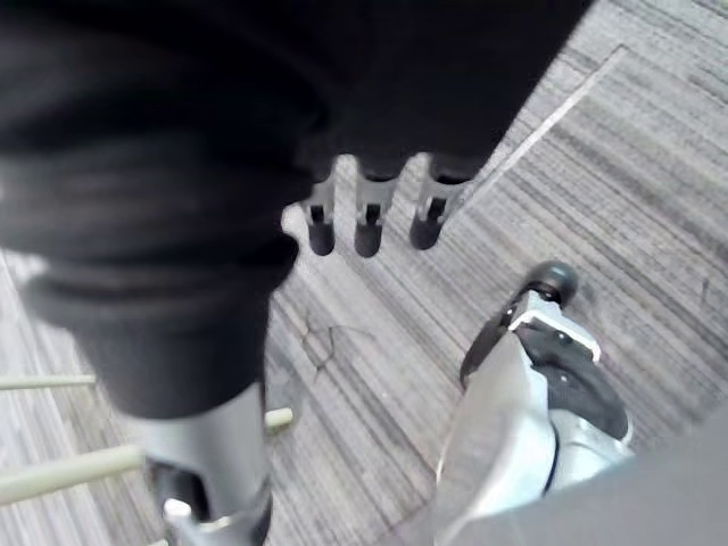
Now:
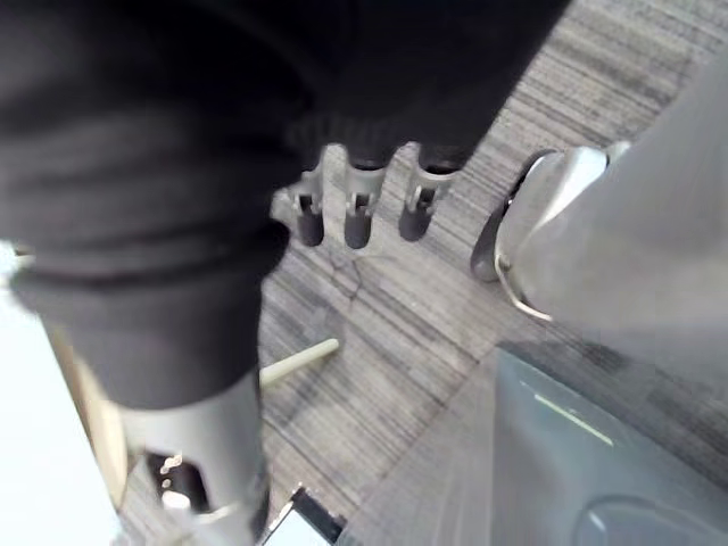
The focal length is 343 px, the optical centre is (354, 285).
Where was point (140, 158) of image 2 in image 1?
on the gripper
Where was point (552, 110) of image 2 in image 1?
[574, 222]
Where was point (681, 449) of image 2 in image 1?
out of view
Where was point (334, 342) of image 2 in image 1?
[289, 414]
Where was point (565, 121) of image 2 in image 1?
[588, 236]
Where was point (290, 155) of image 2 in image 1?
on the gripper
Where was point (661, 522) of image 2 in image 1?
out of view
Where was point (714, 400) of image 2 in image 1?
out of view
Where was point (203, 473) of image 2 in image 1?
on the gripper
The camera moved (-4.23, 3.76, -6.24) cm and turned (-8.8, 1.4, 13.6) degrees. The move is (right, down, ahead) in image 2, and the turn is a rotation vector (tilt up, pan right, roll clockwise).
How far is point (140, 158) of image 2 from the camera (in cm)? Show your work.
In image 1: it moves with the camera, so can't triangulate
Depth ≈ 4.0 cm
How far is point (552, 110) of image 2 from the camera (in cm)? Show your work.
In image 1: (574, 222)
Lens distortion: small
Without the rotation = (574, 222) rotated by (8.8, -1.4, -13.6) degrees = (546, 115)
Shift in x = 546 - 552 = -6 px, too small to triangulate
Depth ≈ 45.4 cm
